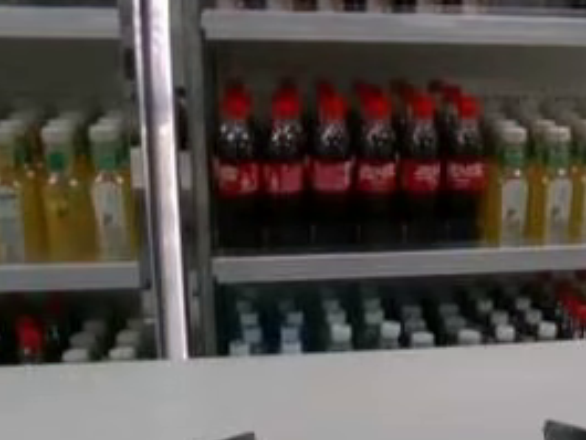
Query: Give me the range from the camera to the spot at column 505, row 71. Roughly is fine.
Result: about 146 centimetres
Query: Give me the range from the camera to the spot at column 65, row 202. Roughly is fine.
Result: about 113 centimetres
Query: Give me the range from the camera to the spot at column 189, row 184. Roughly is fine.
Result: about 106 centimetres
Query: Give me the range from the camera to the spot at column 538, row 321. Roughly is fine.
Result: about 122 centimetres
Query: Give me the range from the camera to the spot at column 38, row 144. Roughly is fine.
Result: about 118 centimetres
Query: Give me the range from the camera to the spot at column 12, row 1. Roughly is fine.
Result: about 110 centimetres
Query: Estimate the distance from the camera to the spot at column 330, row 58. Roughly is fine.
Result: about 142 centimetres
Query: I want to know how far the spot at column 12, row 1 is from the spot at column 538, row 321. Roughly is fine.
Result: about 94 centimetres
